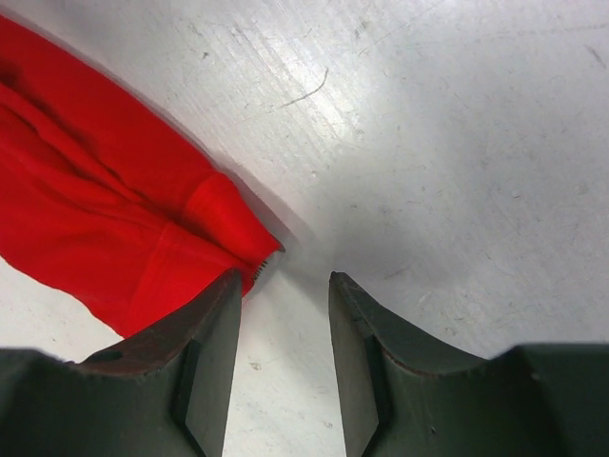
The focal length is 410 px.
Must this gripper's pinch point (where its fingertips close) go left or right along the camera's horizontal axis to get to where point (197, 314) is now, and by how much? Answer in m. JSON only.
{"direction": "left", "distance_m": 0.018}

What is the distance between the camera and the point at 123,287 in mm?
158

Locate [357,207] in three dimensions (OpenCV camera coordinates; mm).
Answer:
(18, -7, 141)

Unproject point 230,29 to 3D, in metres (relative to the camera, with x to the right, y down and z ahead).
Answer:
(-0.024, -0.064, 0.131)

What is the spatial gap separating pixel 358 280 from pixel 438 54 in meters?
0.080

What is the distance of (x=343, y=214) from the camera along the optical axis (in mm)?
144

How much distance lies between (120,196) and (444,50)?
118 mm

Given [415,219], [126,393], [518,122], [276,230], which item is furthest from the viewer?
[276,230]

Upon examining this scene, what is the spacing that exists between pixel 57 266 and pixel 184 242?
0.182 ft

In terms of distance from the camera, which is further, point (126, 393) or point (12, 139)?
point (12, 139)

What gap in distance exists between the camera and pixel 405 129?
0.126 meters

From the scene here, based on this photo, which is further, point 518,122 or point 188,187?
point 188,187

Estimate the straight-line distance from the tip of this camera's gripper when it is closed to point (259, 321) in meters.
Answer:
0.040

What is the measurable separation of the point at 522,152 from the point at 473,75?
26 mm

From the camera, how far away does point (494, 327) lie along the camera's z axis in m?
0.143

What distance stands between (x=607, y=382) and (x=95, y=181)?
15.7cm

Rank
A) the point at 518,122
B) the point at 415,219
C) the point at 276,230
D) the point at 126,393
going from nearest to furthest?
1. the point at 126,393
2. the point at 518,122
3. the point at 415,219
4. the point at 276,230

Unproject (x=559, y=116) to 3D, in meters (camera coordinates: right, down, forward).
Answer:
(0.068, -0.030, 0.111)

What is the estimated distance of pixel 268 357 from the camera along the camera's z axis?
0.188 metres

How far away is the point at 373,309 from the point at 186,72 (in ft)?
0.336

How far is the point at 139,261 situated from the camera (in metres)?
0.154

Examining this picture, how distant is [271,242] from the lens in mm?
152

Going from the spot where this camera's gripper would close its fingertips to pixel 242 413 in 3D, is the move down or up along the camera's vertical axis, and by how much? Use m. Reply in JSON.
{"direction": "down", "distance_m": 0.078}

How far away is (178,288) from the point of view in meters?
0.157

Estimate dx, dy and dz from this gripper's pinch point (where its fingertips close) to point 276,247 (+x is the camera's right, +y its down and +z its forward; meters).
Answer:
(-0.003, -0.011, 0.003)

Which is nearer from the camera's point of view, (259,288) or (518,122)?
(518,122)

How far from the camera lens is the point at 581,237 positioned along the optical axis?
121 millimetres
